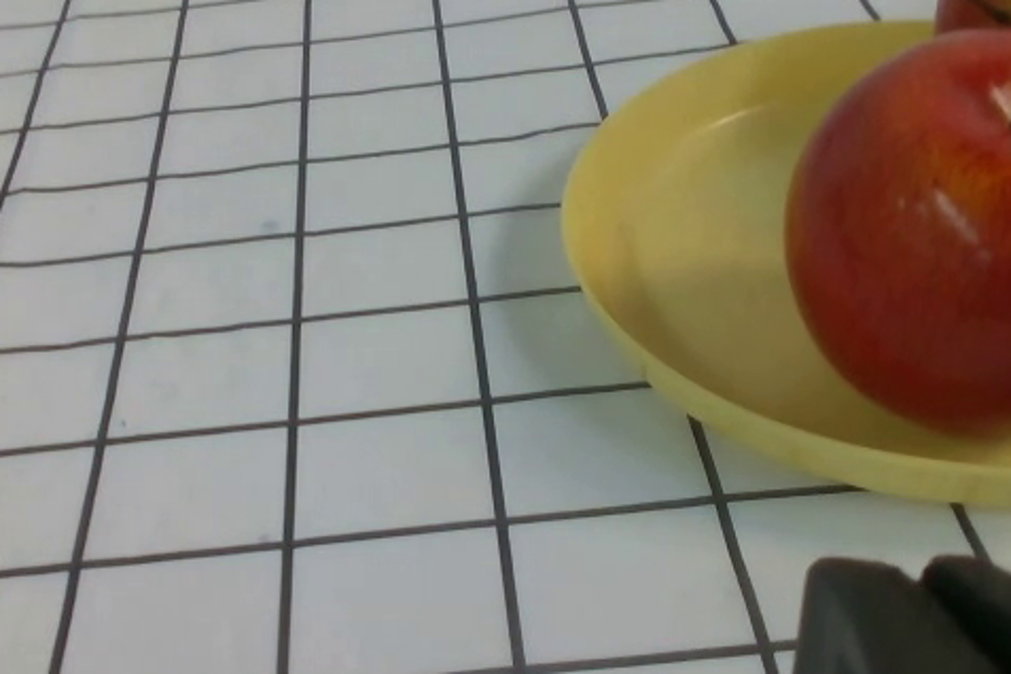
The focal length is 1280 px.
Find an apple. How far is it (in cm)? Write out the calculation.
Position in the image: (944, 240)
Endpoints: (938, 39), (938, 431)
Size in pixels = 431 - 39 = 392 px
Actual size: about 8.0 cm
Distance = focal length * actual size / size in pixels = 1280 * 8.0 / 392 = 26.1 cm
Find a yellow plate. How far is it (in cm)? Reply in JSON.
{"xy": [689, 261], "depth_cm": 33.8}
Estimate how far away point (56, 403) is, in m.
0.331
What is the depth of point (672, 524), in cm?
27.6
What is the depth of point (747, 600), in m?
0.260
